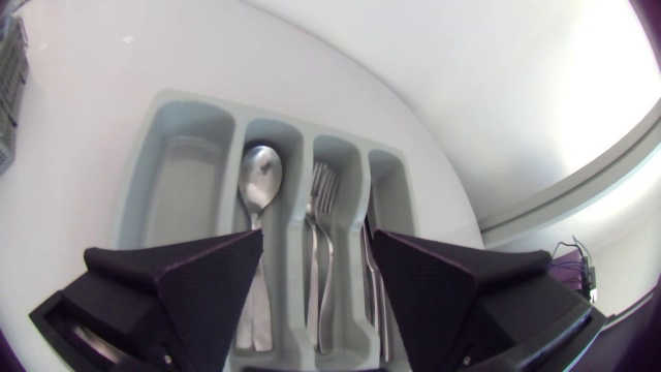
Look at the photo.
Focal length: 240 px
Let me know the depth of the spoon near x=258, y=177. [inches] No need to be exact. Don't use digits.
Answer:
Nine inches
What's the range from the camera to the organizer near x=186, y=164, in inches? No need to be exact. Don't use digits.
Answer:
Eight inches
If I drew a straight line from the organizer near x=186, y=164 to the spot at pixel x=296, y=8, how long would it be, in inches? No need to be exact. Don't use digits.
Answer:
Sixteen inches
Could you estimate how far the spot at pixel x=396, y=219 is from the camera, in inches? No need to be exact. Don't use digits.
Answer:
Ten inches
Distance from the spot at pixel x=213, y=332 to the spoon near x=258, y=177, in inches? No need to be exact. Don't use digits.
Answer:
Seven inches
